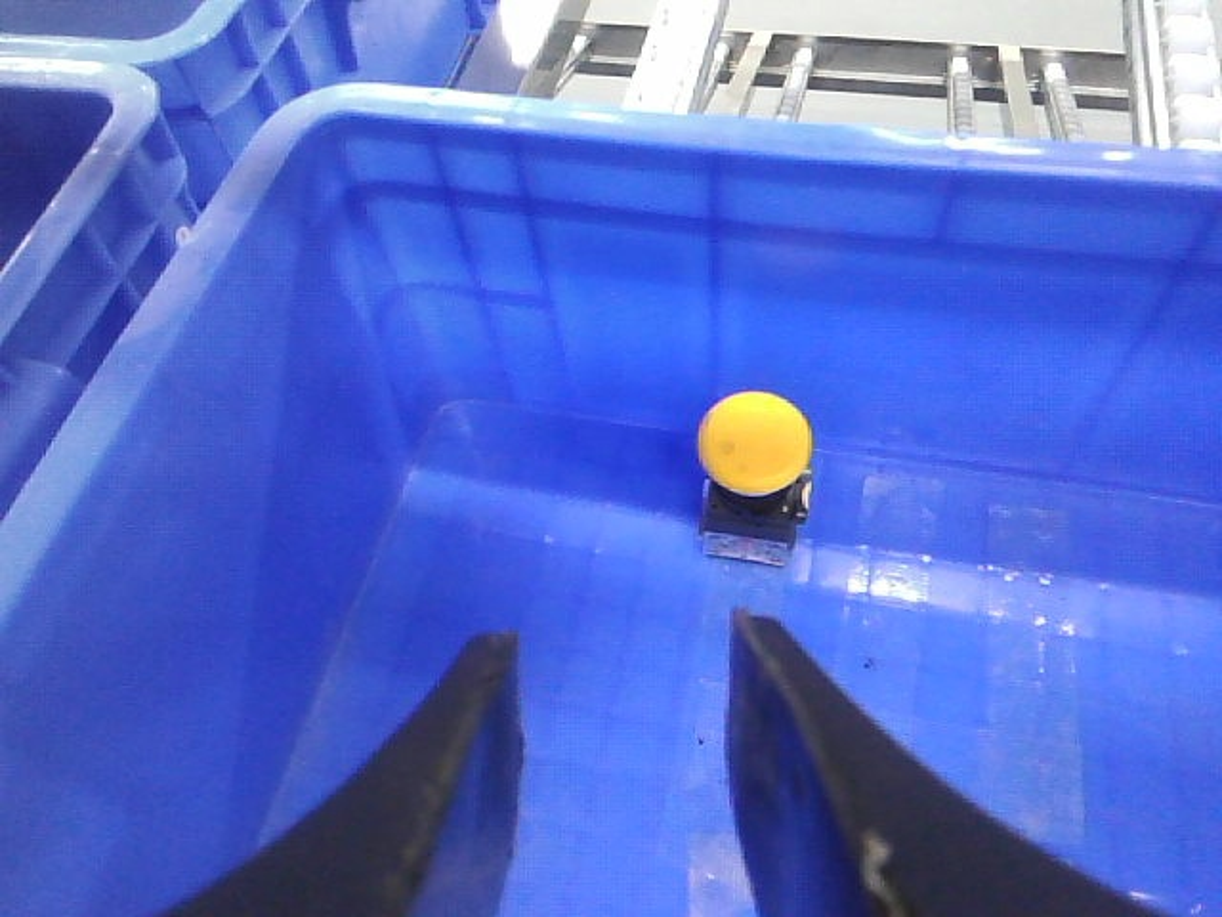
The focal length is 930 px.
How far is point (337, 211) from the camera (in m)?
0.31
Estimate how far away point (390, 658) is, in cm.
35.8
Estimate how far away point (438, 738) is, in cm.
8.8
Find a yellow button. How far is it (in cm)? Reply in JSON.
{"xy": [757, 440], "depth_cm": 30.8}
